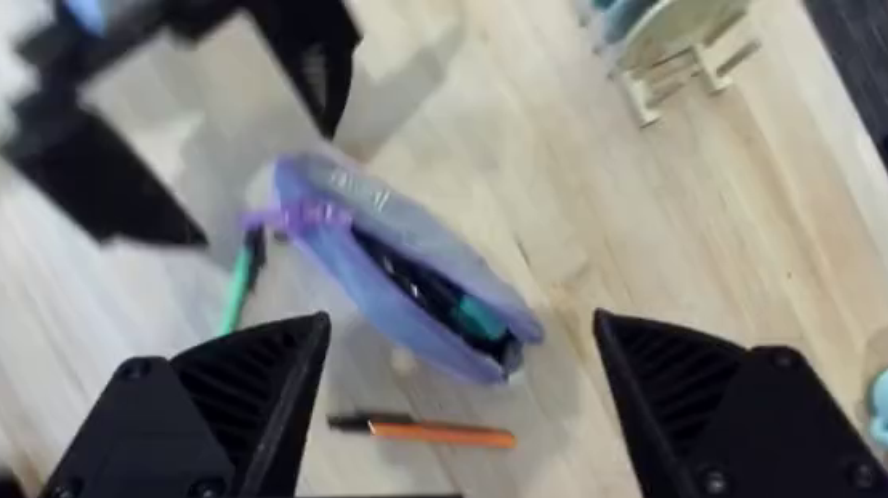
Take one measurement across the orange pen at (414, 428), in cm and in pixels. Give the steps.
Real size ≈ 14.4 cm
Opposite edges: (329, 418), (515, 441)
Size in the image = sqrt((515 - 329)^2 + (441 - 418)^2) = 187 px
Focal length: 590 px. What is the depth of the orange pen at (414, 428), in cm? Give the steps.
Distance = focal length * real size / size in the image = 590 * 14.4 / 187 = 45.4 cm
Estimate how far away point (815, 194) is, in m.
0.495
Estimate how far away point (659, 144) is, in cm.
48.1
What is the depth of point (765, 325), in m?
0.487
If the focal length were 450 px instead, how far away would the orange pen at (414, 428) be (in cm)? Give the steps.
Distance = focal length * real size / size in the image = 450 * 14.4 / 187 = 34.7 cm
